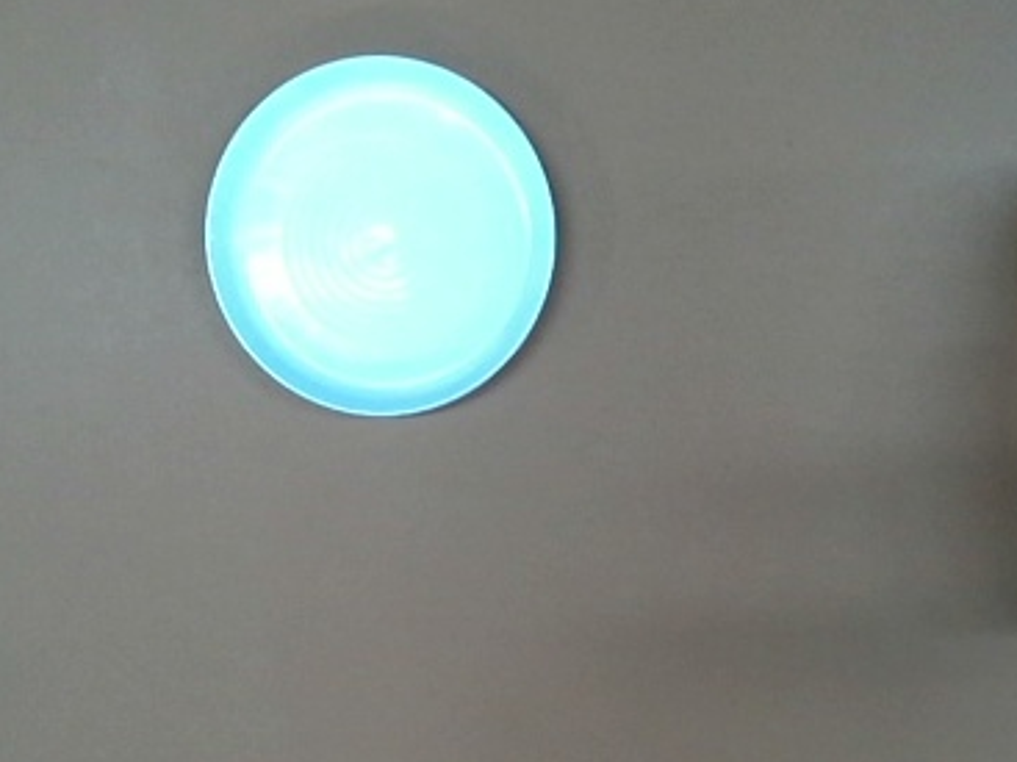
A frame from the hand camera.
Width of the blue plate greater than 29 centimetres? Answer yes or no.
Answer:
no
